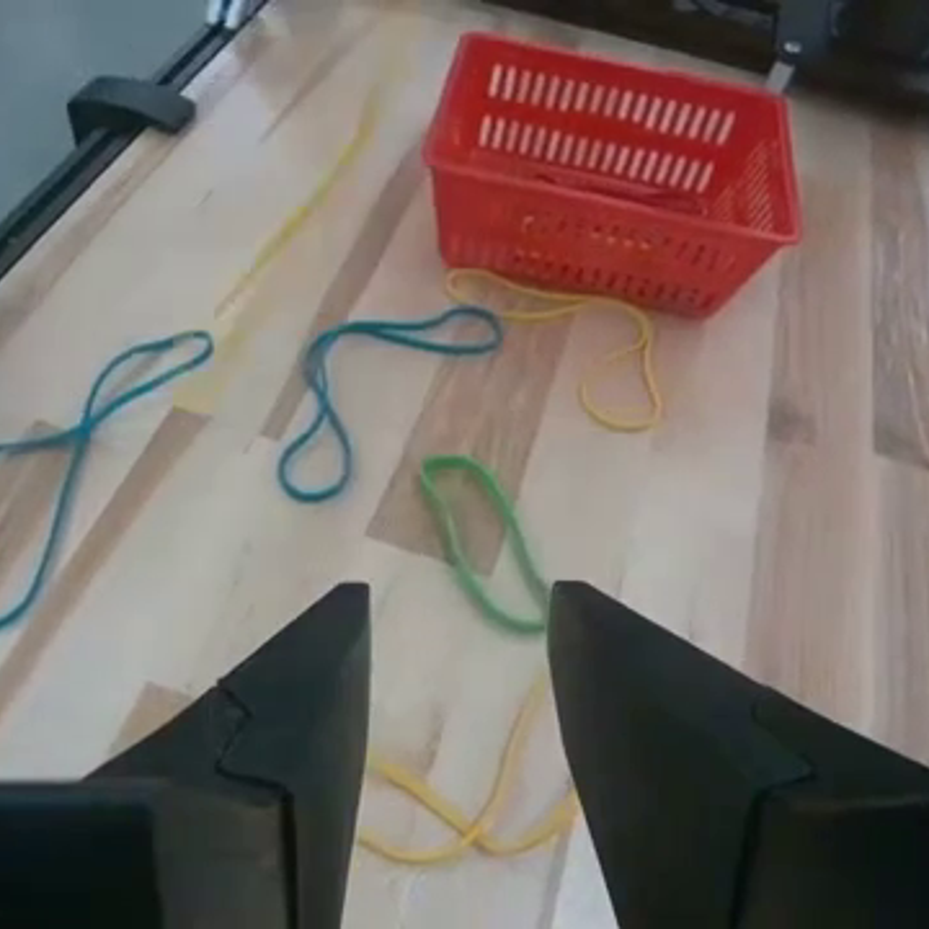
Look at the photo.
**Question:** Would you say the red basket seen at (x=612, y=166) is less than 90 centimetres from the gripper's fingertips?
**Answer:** yes

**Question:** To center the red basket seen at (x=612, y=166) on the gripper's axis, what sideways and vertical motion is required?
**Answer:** right: 10.5 centimetres, up: 5.1 centimetres

